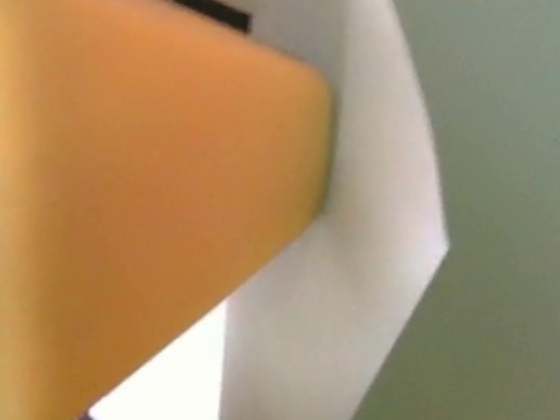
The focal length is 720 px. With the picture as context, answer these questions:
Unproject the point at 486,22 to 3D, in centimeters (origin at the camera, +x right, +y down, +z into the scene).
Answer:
(2.5, -2.3, 9.1)

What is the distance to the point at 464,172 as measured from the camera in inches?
3.65

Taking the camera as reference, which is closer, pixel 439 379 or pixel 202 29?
pixel 202 29

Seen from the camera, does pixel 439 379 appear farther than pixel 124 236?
Yes

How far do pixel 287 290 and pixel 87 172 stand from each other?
3.4 cm

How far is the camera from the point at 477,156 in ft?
0.30

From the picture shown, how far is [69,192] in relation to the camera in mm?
45

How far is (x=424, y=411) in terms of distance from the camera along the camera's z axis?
0.312 ft

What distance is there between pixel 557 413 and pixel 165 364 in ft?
0.20

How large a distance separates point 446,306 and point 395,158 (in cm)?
3.4

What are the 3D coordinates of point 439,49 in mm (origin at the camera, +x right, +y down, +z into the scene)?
(20, -21, 94)

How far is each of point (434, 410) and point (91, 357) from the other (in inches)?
2.26

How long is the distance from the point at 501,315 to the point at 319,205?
33 millimetres

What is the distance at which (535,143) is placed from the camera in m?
0.09

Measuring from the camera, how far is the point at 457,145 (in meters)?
0.09

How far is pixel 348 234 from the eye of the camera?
2.73 inches

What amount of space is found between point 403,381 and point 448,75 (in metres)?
0.04

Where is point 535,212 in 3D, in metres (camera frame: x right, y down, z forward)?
(0.030, 0.000, 0.088)

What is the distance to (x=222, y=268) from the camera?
0.197 ft

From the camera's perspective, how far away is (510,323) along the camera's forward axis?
0.09 m

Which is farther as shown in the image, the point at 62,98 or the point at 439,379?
the point at 439,379
